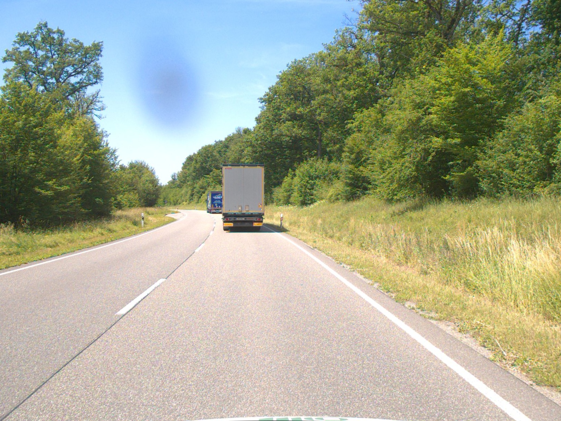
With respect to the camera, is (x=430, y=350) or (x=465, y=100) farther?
(x=465, y=100)

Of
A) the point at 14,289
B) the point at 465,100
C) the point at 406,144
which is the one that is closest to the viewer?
the point at 14,289

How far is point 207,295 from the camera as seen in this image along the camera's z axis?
987 centimetres

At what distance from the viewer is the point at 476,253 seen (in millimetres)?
11931

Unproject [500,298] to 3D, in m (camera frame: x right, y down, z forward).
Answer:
(3.86, 1.47, 10.00)

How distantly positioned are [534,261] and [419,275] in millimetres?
4062

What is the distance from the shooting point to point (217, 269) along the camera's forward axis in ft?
46.7

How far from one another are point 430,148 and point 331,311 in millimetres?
19145

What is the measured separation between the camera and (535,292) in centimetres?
900

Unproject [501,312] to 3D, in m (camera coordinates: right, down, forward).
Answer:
(3.38, 1.49, 8.72)

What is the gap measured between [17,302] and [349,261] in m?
9.37

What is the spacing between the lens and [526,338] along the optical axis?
687cm

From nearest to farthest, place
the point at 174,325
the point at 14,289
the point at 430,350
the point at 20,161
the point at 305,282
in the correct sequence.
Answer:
the point at 430,350 < the point at 174,325 < the point at 14,289 < the point at 305,282 < the point at 20,161

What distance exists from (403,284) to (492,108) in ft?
52.8

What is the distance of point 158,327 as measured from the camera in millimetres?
7276

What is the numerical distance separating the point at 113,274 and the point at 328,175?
53973 mm

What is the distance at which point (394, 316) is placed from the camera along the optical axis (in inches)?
324

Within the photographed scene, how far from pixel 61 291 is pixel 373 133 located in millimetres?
41303

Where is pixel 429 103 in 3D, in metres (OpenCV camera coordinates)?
(7.32, -5.01, 27.94)

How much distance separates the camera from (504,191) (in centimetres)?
2127

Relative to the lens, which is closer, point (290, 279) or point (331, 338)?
point (331, 338)

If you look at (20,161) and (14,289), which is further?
(20,161)

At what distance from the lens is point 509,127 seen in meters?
21.7
